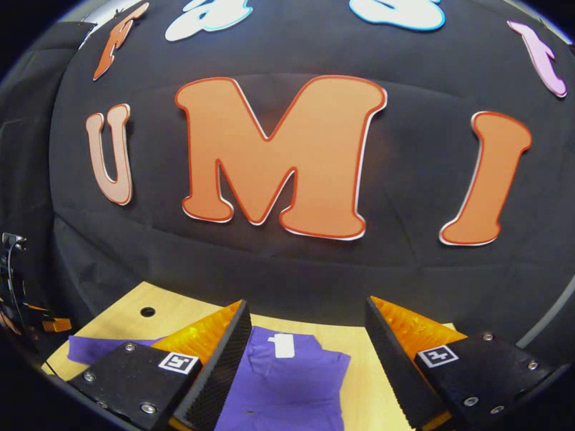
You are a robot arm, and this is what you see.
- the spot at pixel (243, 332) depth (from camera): 12.5 cm
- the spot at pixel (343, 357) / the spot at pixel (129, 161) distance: 76.3 cm
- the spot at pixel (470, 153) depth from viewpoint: 28.4 cm
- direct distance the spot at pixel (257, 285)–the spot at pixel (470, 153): 55.8 cm
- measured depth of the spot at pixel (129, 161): 43.1 cm
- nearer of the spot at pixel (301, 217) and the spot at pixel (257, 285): the spot at pixel (301, 217)
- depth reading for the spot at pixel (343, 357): 48.5 cm
